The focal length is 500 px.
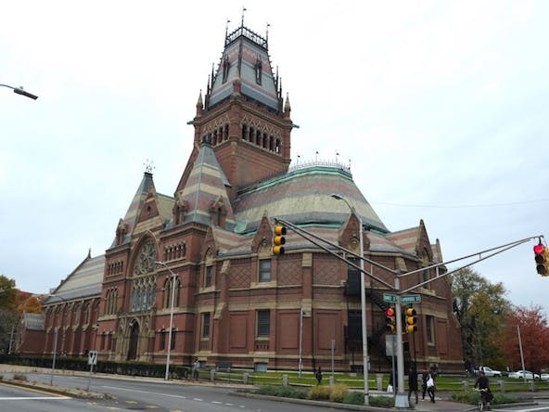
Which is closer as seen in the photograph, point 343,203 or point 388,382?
point 388,382

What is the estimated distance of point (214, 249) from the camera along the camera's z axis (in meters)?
50.2

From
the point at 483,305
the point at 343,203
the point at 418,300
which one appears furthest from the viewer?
the point at 483,305

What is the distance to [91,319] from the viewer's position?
78125mm

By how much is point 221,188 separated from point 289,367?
23693mm

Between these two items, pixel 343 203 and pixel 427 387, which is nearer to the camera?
pixel 427 387

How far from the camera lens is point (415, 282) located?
47.7m

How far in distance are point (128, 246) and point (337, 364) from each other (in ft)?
105

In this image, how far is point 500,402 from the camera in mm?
25970

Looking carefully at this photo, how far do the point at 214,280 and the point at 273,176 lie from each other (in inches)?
661

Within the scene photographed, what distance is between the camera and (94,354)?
24172 millimetres

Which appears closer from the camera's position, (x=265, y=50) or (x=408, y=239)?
(x=408, y=239)

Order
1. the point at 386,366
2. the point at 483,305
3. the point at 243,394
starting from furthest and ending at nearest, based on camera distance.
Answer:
the point at 483,305 > the point at 386,366 > the point at 243,394

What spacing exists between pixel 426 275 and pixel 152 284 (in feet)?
98.4

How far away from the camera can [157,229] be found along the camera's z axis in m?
58.8

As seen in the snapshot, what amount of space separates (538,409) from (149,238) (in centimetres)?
4591

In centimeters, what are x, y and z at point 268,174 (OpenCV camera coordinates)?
(-83, -427, 6844)

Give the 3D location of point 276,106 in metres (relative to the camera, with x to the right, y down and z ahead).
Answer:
(0.34, -14.82, 74.12)

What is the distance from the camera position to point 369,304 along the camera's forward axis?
43.8 metres

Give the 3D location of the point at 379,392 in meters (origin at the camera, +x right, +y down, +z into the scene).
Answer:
(6.26, 11.11, 29.66)

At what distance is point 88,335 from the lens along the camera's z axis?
76.4 meters

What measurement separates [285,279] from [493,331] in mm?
42263

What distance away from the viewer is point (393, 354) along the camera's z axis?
2202 centimetres
